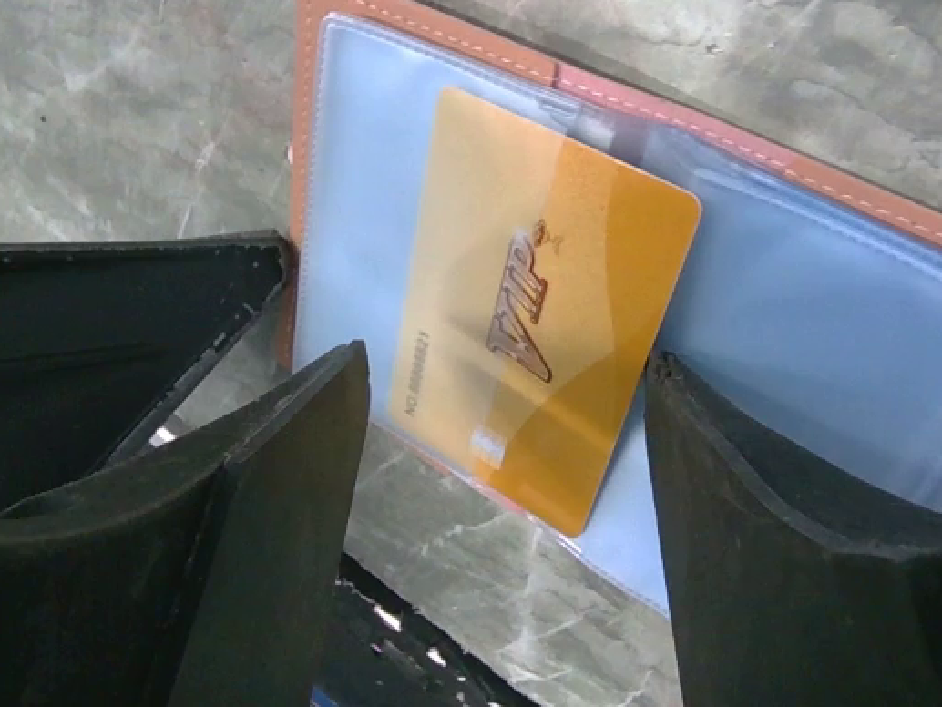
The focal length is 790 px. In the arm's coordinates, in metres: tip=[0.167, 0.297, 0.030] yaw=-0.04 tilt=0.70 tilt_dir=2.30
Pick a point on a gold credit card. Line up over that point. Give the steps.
Gold credit card: pixel (540, 307)
Where the gripper would land: (532, 341)
Gap right in the image ≈ 0.002 m
Gap up in the image ≈ 0.008 m
Image right, in the arm's axes = (cos(yaw), sin(yaw)) = (cos(-0.04), sin(-0.04)) = (0.999, -0.040)
Image up, in the arm's axes = (-sin(yaw), cos(yaw)) = (0.040, 0.999)
Move = gap right × image right + gap up × image up = 0.002 × (0.999, -0.040) + 0.008 × (0.040, 0.999) = (0.002, 0.008) m
New position = tip + move = (0.167, 0.297) + (0.002, 0.008) = (0.169, 0.305) m
Length of the move = √(0.002² + 0.008²) = 0.008 m
Lined up to begin with (within 0.02 m)? 0.008 < 0.02, so yes
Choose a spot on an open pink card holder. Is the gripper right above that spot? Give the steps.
Open pink card holder: pixel (859, 325)
Where the gripper would land: (532, 341)
Gap right in the image ≈ 0.058 m
Gap up in the image ≈ 0.015 m
Image right, in the arm's axes = (cos(yaw), sin(yaw)) = (cos(-0.04), sin(-0.04)) = (0.999, -0.040)
Image up, in the arm's axes = (-sin(yaw), cos(yaw)) = (0.040, 0.999)
Move = gap right × image right + gap up × image up = 0.058 × (0.999, -0.040) + 0.015 × (0.040, 0.999) = (0.059, 0.013) m
New position = tip + move = (0.167, 0.297) + (0.059, 0.013) = (0.226, 0.310) m
Length of the move = √(0.059² + 0.013²) = 0.060 m
Lined up (within 0.02 m)? 0.060 ≥ 0.02, so no
